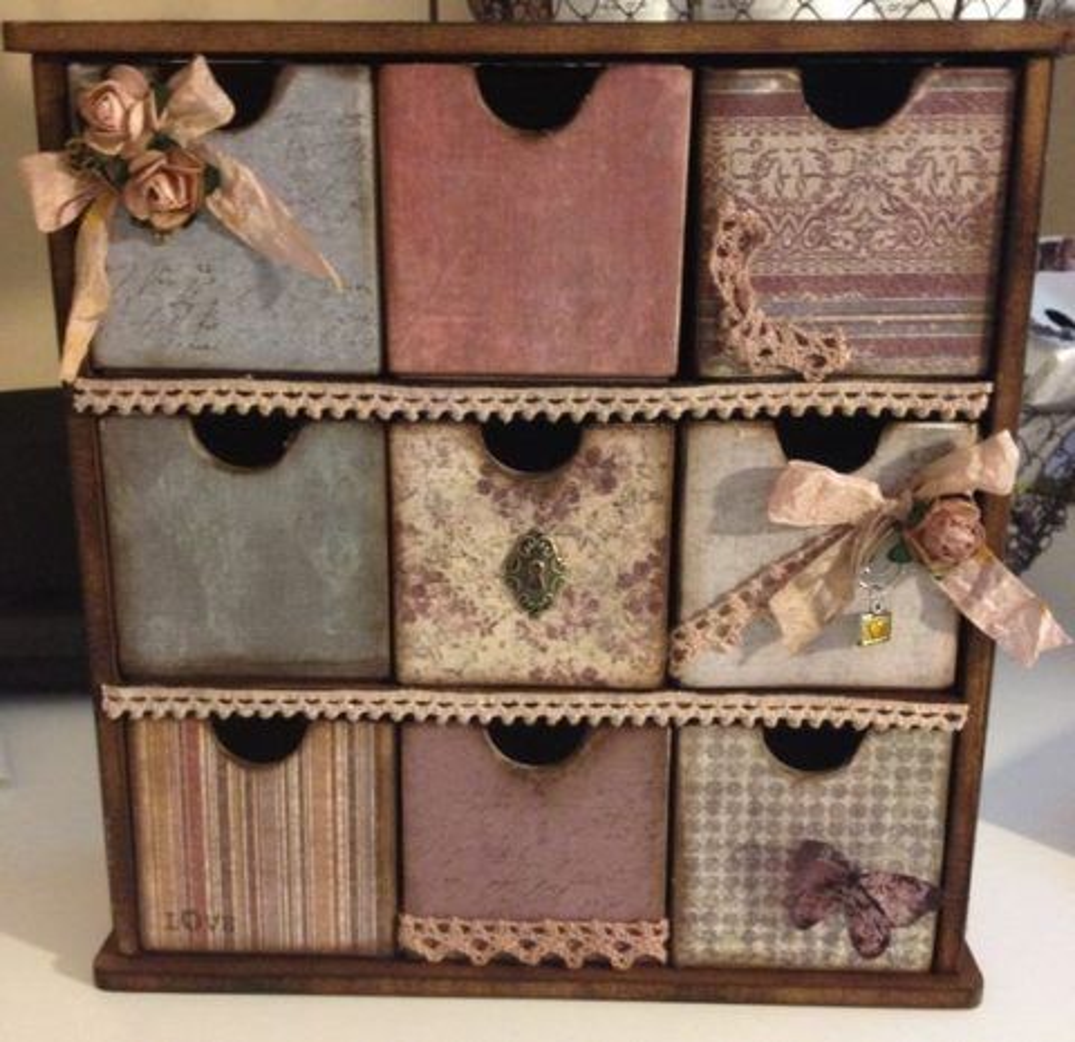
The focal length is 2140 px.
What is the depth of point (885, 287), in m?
0.689
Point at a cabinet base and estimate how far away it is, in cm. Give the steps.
Position in the image: (538, 978)
Endpoints: (95, 971), (975, 991)
Span in pixels = sqrt((975 - 95)^2 + (991 - 971)^2) = 880 px
Actual span: about 30.8 cm
Distance = focal length * actual span / span in pixels = 2140 * 30.8 / 880 = 74.9 cm
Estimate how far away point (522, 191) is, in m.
0.681
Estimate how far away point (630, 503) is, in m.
0.709
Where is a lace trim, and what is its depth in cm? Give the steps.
Position in the image: (531, 397)
Endpoints: (75, 397), (988, 397)
Span in pixels = 988 - 75 = 913 px
Actual span: about 29.7 cm
Distance = focal length * actual span / span in pixels = 2140 * 29.7 / 913 = 69.6 cm
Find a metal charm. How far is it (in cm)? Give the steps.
Position in the image: (534, 572)
Endpoints: (534, 529), (536, 615)
Span in pixels = sqrt((536 - 534)^2 + (615 - 529)^2) = 86 px
Actual span: about 2.8 cm
Distance = focal length * actual span / span in pixels = 2140 * 2.8 / 86 = 69.7 cm
